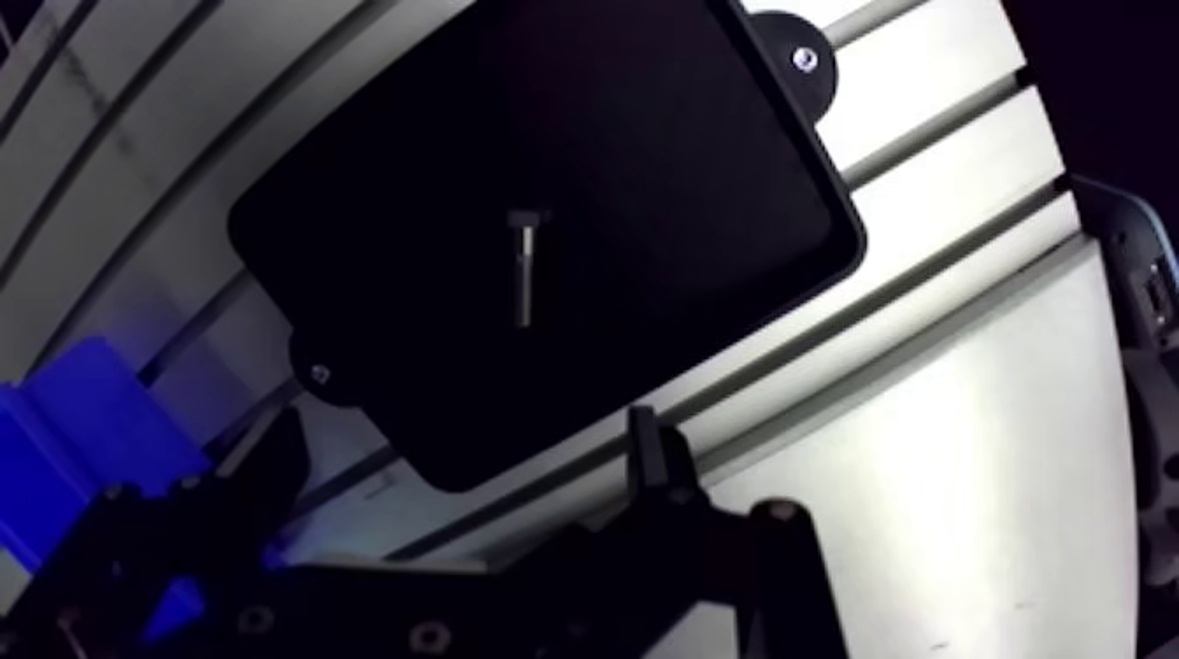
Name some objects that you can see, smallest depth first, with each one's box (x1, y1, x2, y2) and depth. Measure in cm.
- metal bolt: [237, 606, 275, 636], 8.4 cm
- metal bolt: [791, 46, 819, 74], 20.5 cm
- metal bolt: [507, 210, 549, 330], 22.4 cm
- black plastic tray: [230, 0, 865, 491], 22.8 cm
- blue plastic bin: [0, 338, 209, 636], 23.8 cm

